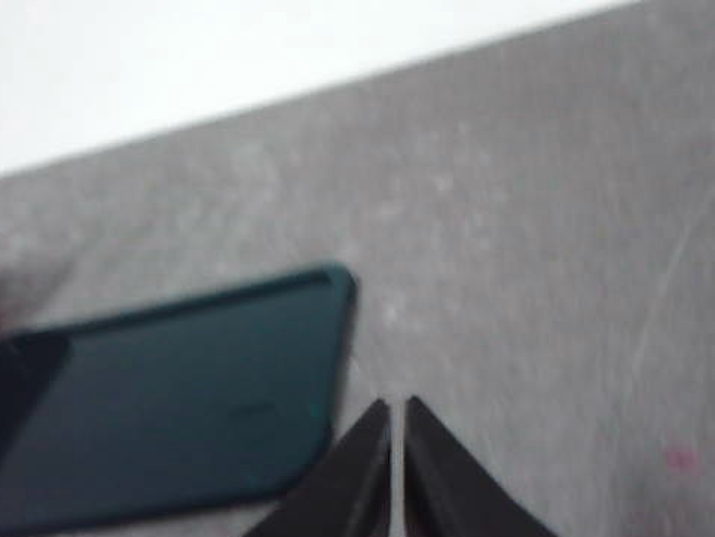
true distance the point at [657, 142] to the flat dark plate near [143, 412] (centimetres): 34.6
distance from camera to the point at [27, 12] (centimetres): 70.6
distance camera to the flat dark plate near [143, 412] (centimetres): 36.2
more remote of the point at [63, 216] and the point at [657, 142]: point at [63, 216]
